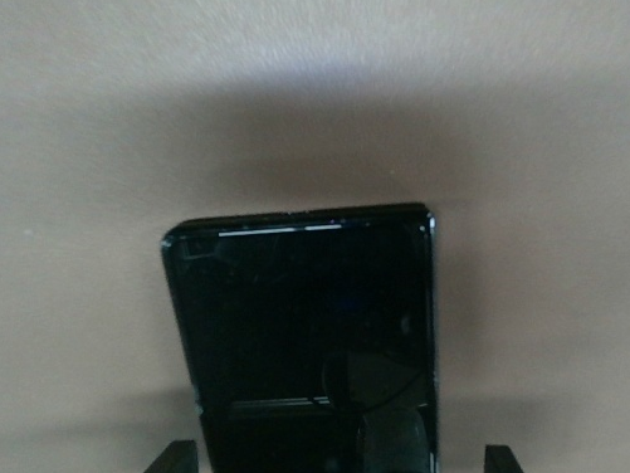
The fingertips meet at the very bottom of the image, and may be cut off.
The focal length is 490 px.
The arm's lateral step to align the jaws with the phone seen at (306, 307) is 0.8 cm to the left.
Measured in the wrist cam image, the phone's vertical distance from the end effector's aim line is 5.6 cm up.
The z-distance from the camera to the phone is 12.9 cm.
